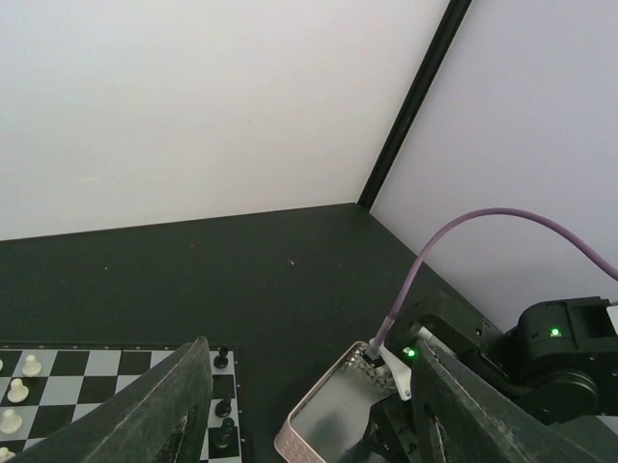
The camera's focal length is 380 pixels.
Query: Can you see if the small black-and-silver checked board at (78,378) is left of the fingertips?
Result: Yep
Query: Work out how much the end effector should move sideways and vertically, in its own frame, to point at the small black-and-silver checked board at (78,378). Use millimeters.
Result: Left: 246 millimeters; down: 235 millimeters
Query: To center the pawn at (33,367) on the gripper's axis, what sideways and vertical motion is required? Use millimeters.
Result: Left: 286 millimeters; down: 215 millimeters
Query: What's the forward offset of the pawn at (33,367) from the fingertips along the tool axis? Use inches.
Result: Roughly 8.2 inches
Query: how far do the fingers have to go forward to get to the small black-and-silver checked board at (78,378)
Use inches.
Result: Roughly 8.4 inches
